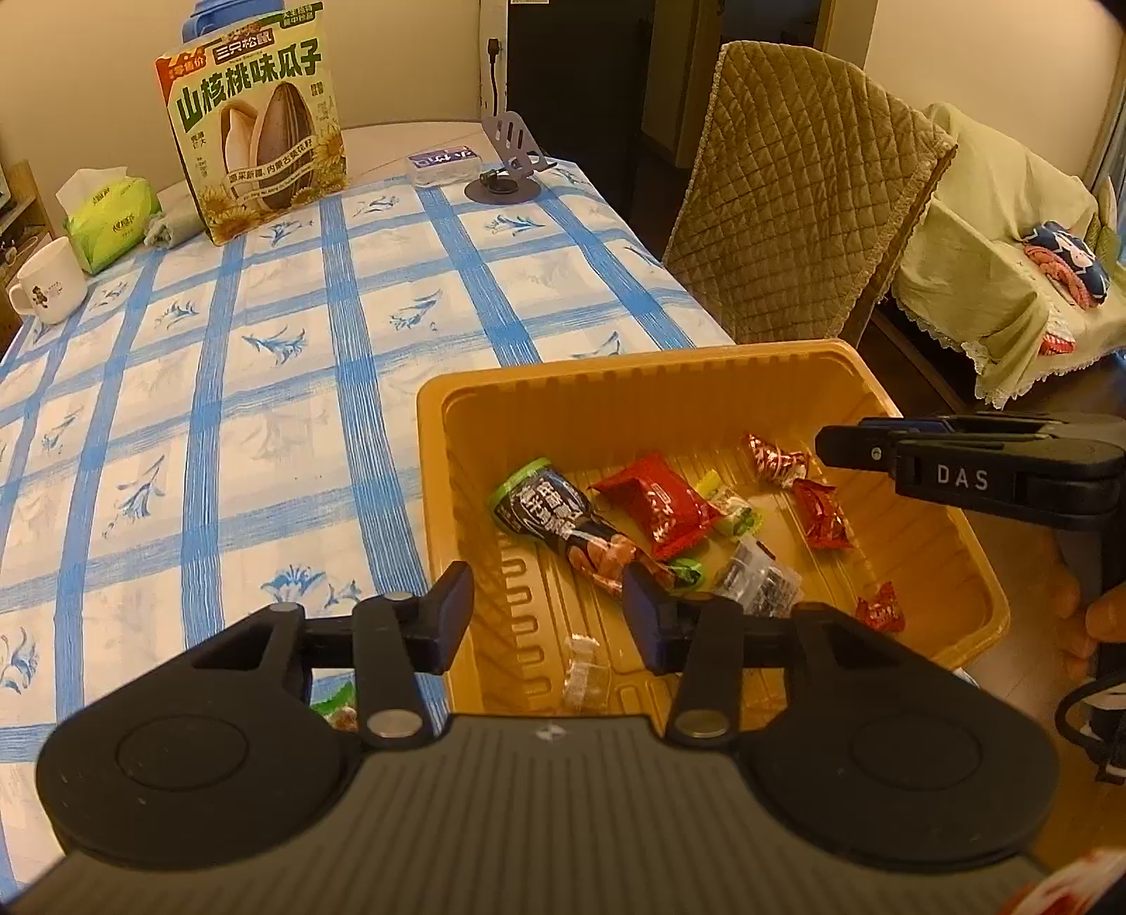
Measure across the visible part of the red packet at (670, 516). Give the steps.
Actual size ≈ 5.5 cm
Endpoints: (628, 467), (694, 544)
Size in pixels = √((694 - 628)² + (544 - 467)²) = 101 px
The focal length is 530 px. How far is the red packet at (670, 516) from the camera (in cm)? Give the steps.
Depth = focal length · actual size / size in pixels = 530 · 5.5 / 101 = 28.9 cm
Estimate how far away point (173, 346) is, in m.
0.38
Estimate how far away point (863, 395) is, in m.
0.29
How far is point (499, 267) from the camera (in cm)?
45.0
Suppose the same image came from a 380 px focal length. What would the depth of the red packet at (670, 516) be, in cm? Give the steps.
Depth = focal length · actual size / size in pixels = 380 · 5.5 / 101 = 20.7 cm
